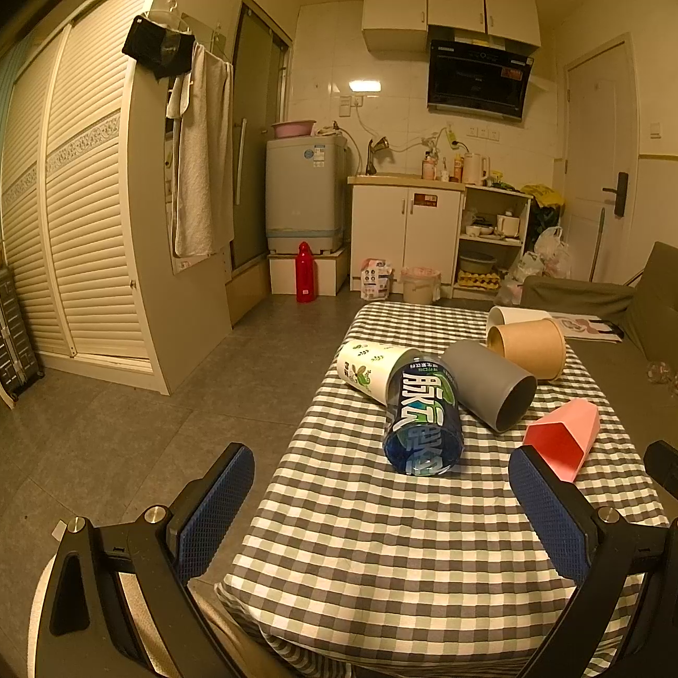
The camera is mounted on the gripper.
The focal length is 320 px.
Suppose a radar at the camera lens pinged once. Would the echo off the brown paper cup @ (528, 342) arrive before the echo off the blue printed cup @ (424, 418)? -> No.
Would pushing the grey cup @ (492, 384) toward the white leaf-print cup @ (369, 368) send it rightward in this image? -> No.
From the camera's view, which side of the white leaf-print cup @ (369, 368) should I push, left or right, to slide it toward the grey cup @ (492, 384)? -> Left.
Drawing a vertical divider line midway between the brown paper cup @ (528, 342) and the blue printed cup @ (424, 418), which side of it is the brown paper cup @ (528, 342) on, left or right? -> Right.
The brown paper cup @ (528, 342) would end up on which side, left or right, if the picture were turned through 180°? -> Left.
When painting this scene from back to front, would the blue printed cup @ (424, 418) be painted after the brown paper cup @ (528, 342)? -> Yes.
